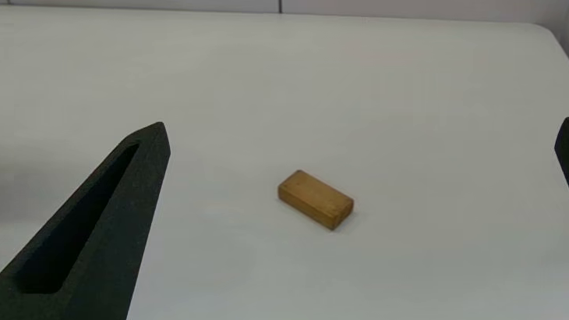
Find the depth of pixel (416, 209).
43.0 centimetres
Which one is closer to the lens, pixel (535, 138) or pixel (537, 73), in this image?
Pixel (535, 138)
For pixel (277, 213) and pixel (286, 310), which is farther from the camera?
Pixel (277, 213)
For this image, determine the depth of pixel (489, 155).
48.1 centimetres
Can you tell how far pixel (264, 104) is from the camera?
55.6 centimetres
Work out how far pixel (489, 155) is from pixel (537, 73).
18.8 centimetres
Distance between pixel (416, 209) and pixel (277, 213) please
12.0 centimetres
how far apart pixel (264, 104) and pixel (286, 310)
26.0 centimetres
